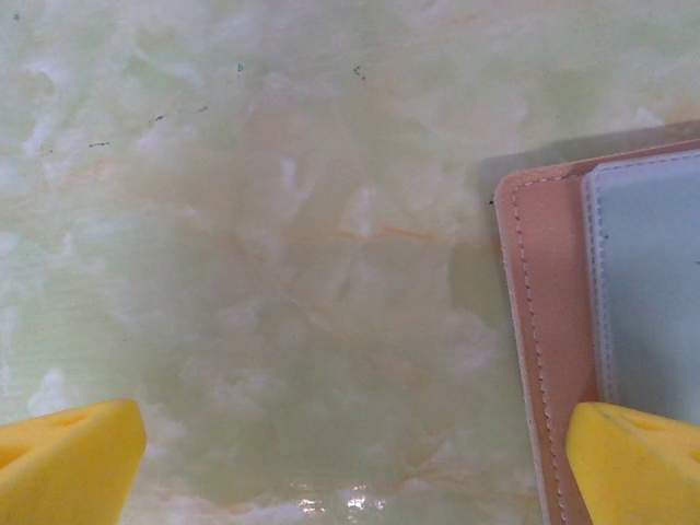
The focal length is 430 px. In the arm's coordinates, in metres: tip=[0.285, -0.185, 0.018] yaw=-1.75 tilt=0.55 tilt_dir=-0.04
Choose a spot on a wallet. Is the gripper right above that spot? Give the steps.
Wallet: at (567, 311)
Spot straight below the gripper: (357, 389)
Offset right in the image: about 0.045 m
Offset up in the image: about 0.020 m
Image right, in the arm's axes = (cos(yaw), sin(yaw)) = (cos(-1.75), sin(-1.75)) = (-0.178, -0.984)
Image up, in the arm's axes = (-sin(yaw), cos(yaw)) = (0.984, -0.178)
Move = offset right * image right + offset up * image up = 0.045 * (-0.178, -0.984) + 0.020 * (0.984, -0.178) = (0.012, -0.048) m
Target = tip + move = (0.285, -0.185) + (0.012, -0.048) = (0.297, -0.233) m
Length of the move = sqrt(0.012^2 + (-0.048)^2) = 0.049 m
Lined up (within 0.02 m)? 0.049 >= 0.02, so no
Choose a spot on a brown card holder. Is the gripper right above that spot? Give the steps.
Brown card holder: at (538, 201)
Spot straight below the gripper: (357, 389)
Offset right in the image: about 0.039 m
Offset up in the image: about 0.043 m
Image right, in the arm's axes = (cos(yaw), sin(yaw)) = (cos(-1.75), sin(-1.75)) = (-0.178, -0.984)
Image up, in the arm's axes = (-sin(yaw), cos(yaw)) = (0.984, -0.178)
Move = offset right * image right + offset up * image up = 0.039 * (-0.178, -0.984) + 0.043 * (0.984, -0.178) = (0.035, -0.046) m
Target = tip + move = (0.285, -0.185) + (0.035, -0.046) = (0.320, -0.231) m
Length of the move = sqrt(0.035^2 + (-0.046)^2) = 0.058 m
Lined up (within 0.02 m)? 0.058 >= 0.02, so no
